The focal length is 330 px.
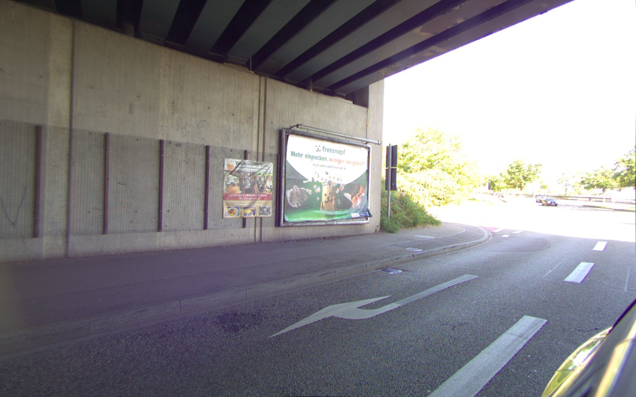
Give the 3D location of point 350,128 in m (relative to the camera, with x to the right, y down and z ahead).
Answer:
(1.27, -2.20, 11.35)

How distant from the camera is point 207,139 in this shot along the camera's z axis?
8084 millimetres

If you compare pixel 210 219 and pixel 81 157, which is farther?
pixel 210 219

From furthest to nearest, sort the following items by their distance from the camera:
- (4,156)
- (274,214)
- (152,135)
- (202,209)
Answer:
(274,214) → (202,209) → (152,135) → (4,156)

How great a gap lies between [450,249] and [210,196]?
7017 mm

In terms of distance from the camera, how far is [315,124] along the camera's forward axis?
34.0ft

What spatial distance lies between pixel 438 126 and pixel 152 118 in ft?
200

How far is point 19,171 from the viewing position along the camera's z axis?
586cm

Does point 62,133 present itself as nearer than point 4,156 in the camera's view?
No

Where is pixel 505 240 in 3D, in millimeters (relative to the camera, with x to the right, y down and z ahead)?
(7508, 1705, 12849)

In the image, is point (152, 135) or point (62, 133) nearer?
point (62, 133)

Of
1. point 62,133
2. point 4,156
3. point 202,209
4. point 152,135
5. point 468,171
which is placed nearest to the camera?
point 4,156

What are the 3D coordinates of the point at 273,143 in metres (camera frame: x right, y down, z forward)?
(-1.15, -1.40, 9.33)

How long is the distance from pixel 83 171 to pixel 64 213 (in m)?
0.85

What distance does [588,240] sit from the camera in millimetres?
12637

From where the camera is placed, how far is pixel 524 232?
617 inches

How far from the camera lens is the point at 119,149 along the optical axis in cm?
686

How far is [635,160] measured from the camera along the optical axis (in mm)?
43777

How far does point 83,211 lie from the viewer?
650cm

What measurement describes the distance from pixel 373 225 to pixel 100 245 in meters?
8.57

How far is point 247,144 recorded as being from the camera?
882cm

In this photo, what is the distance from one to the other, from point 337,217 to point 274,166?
2.79 meters

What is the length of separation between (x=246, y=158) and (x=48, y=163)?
411 centimetres
